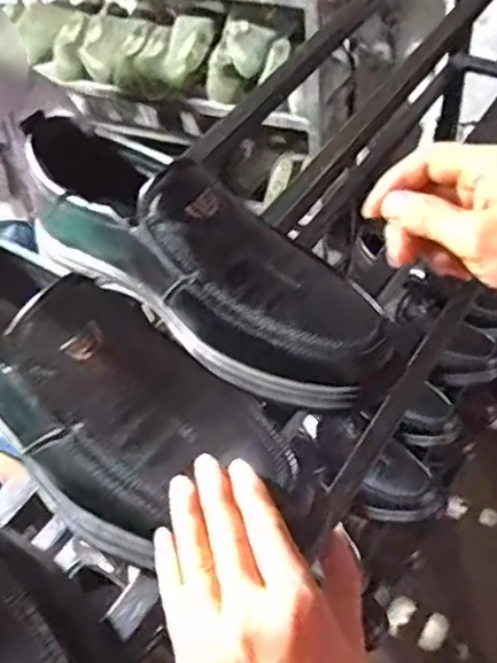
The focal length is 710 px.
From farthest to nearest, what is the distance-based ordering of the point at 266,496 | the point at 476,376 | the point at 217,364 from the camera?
the point at 476,376 > the point at 217,364 > the point at 266,496

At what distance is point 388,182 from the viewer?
0.38 metres

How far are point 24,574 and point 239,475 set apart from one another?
114mm

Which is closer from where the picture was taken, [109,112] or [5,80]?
[5,80]

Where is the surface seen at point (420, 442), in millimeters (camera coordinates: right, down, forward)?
(228, 148, 917)

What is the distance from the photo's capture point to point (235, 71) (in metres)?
1.41

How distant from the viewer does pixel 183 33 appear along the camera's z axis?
1.40 meters

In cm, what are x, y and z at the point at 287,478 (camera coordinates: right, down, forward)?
(1.9, 7.2, 33.5)

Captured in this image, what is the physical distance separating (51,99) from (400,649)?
1.13 metres

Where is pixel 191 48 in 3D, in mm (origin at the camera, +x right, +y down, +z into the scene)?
(-105, -519, 1379)

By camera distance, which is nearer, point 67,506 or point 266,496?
point 266,496

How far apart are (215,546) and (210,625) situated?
35 mm

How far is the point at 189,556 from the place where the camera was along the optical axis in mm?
304

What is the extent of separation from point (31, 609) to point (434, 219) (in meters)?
0.27

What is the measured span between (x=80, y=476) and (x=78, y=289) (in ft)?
0.32

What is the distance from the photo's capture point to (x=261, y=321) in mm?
407

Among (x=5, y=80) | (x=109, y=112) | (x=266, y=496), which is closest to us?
(x=266, y=496)

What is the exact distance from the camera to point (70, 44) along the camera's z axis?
148.5 cm

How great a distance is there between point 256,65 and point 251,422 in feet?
3.76

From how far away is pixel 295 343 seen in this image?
397mm

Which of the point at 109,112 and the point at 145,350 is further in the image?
the point at 109,112

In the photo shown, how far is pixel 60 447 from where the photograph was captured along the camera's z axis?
36.3cm

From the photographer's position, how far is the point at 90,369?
0.36m
